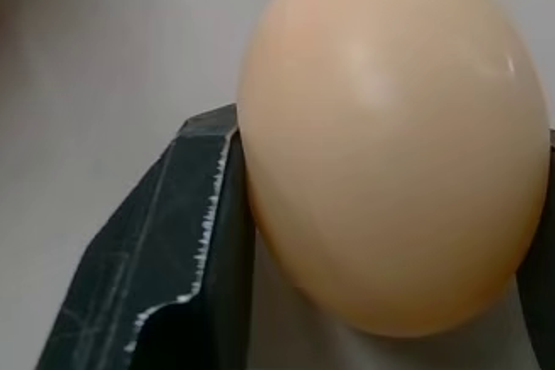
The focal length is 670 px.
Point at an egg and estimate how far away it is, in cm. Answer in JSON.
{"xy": [393, 114], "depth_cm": 7.2}
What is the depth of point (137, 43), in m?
0.116
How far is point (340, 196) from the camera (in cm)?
7.2
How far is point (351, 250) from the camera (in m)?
0.072
